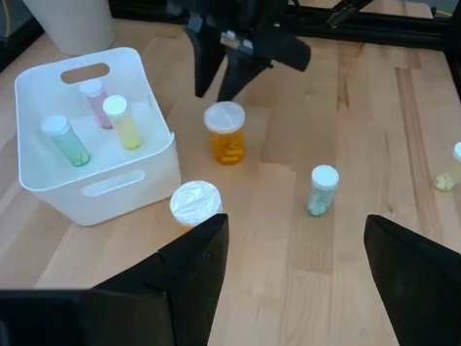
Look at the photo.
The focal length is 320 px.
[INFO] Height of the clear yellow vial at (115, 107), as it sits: 7.2 centimetres
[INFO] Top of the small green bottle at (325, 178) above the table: 6.2 centimetres
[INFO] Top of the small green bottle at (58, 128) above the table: 6.6 centimetres
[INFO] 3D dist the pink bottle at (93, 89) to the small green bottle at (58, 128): 6.8 centimetres
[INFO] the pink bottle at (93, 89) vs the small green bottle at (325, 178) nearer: the small green bottle
